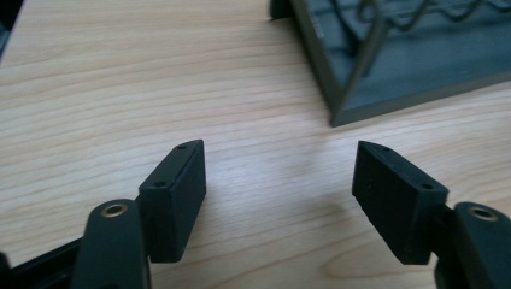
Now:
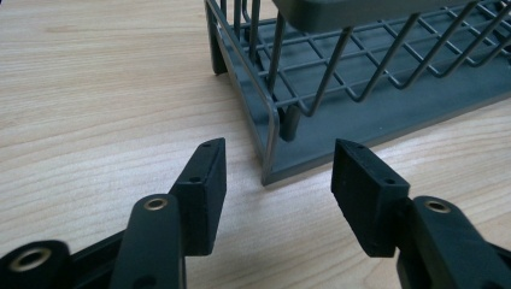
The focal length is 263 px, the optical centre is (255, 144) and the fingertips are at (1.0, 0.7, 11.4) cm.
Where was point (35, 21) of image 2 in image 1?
out of view
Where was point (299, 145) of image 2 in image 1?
[376, 82]
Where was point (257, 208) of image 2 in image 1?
[317, 151]
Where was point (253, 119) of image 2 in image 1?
[328, 50]
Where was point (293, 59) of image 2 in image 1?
out of view
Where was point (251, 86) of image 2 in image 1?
[326, 15]
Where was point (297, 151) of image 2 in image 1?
[373, 88]
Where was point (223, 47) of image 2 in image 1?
out of view
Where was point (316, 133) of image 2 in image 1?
[393, 71]
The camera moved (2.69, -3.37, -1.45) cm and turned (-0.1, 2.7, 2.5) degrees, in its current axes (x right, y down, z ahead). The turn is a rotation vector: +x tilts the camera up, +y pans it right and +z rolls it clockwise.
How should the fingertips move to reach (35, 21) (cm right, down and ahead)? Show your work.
Match in image 1: out of view, so can't triangulate
Depth ≈ 20.4 cm
Right of the camera ≈ -17.3 cm
Down from the camera ≈ -9.7 cm
From the fingertips = (right, down, depth) - fingertips = (-17.3, -9.7, 20.4) - (1.0, 0.7, 11.4) = (-18.3, -10.4, 9.0) cm
If I closed now, would that point be between the fingertips? no
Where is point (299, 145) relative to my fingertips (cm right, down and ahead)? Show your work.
Match in image 1: (376, 82)
Lens distortion: small
With the camera's turn undone = (376, 82) rotated by (0.1, -2.7, -2.5) degrees = (359, 78)
Parallax in y = 78 - 145 = -67 px
Pixels from centre = 78 - 144 = -66 px
Depth = (focal length × move down - pixels from centre × move ahead) / parallax = (263 × (-3.37) - (-66) × (-1.45)) / (-67) = (-886.31 - 95.7) / (-67) = -982.01 / (-67) = 14.7 cm
Right of the camera = (x - centre x) × depth / focal length = (299 - 255) × 14.7 / 263 = 2.5 cm
Down from the camera = (y - centre y) × depth / focal length = (145 - 144) × 14.7 / 263 = 0.1 cm
From the fingertips = (right, down, depth) - fingertips = (2.5, 0.1, 14.7) - (1.0, 0.7, 11.4) = (1.5, -0.6, 3.3) cm
If I closed now, would that point be between the fingertips? no
